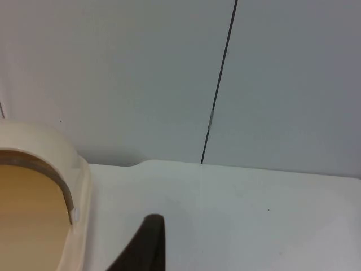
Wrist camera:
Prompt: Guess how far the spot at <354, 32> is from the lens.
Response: ~53.2 cm.

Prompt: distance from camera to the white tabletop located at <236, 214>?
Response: ~65.3 cm.

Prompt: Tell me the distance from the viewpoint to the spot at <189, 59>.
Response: ~56.9 cm.

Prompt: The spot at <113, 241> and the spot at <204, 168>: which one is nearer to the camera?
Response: The spot at <113, 241>.

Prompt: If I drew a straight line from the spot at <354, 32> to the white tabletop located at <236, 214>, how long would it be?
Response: ~36.5 cm.

